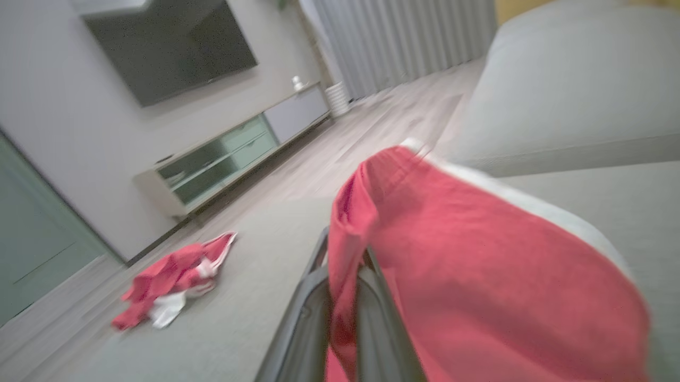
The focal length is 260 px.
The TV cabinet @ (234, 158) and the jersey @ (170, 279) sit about 1.880 m from each other.
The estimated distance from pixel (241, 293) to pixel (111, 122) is 2.110 m.
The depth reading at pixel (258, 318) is 0.274 m.
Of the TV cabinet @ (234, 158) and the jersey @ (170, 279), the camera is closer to the jersey.
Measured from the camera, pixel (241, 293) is 0.325 m away.
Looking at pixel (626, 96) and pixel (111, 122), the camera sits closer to pixel (626, 96).
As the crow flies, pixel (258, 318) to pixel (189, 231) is 1.911 m.
